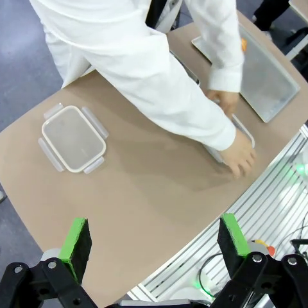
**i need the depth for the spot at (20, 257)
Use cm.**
119.7

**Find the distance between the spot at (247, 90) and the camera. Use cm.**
76.7

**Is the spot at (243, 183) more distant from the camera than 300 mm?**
Yes

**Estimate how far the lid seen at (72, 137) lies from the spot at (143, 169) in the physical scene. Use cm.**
21.6

